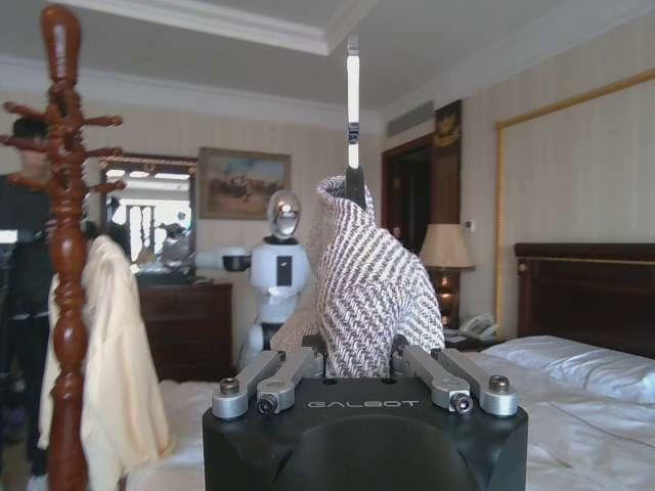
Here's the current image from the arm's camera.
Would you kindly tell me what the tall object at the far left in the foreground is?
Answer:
It is a reddish-brown wooden coat stand.
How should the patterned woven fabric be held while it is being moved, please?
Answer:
Grip it gently but securely.
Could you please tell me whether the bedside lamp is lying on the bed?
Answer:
No, it isn't.
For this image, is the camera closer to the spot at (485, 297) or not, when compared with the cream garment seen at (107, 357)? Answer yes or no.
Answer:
no
